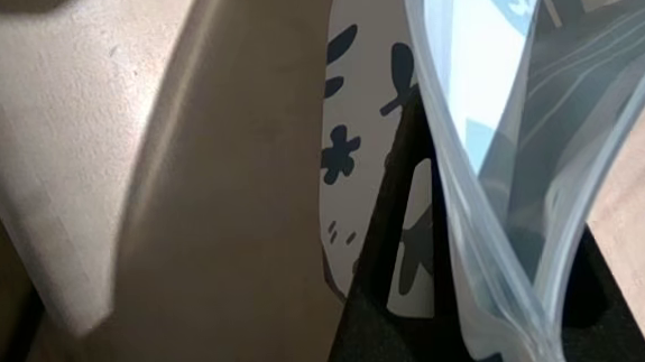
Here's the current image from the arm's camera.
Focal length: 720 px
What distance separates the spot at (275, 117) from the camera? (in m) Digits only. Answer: 0.204
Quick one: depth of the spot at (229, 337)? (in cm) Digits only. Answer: 19.4
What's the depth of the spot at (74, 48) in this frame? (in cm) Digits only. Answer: 18.6
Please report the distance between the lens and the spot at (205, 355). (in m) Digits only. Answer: 0.193
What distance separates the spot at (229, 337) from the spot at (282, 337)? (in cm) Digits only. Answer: 1.4
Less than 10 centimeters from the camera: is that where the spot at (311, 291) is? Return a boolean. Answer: false
